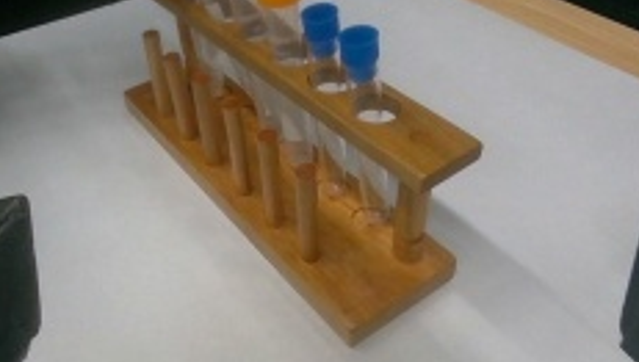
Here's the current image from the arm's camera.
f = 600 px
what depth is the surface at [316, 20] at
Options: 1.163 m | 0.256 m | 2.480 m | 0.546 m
0.256 m

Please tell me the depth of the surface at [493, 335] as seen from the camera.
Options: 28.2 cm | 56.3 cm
28.2 cm

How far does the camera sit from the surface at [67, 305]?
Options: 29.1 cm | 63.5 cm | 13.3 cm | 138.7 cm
29.1 cm

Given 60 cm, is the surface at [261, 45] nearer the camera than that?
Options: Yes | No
Yes

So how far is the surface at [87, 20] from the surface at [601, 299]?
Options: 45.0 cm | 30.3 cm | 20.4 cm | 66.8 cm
45.0 cm

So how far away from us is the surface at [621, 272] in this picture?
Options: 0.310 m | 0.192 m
0.310 m

